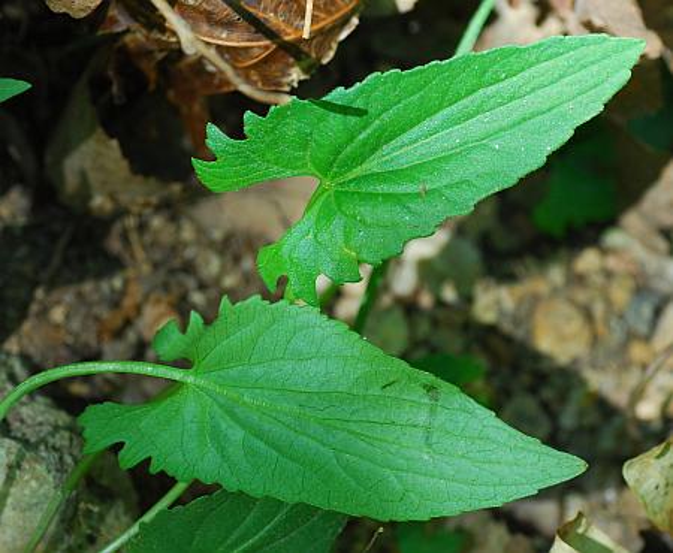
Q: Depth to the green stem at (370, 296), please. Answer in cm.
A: The z-distance from the camera to the green stem at (370, 296) is 19.9 centimetres.
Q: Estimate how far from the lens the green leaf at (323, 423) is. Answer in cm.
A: The depth of the green leaf at (323, 423) is 16.5 centimetres.
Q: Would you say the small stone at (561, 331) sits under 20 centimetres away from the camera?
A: no
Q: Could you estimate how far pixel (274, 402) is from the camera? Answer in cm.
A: The estimated depth of pixel (274, 402) from the camera is 16.8 centimetres.
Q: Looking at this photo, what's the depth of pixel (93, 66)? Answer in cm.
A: The z-distance from the camera to pixel (93, 66) is 20.8 centimetres.
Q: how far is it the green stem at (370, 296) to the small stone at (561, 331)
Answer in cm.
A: The 3D distance between the green stem at (370, 296) and the small stone at (561, 331) comes to 5.5 centimetres.
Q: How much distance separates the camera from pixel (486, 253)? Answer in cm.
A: From the viewpoint of this photo, pixel (486, 253) is 25.3 centimetres away.
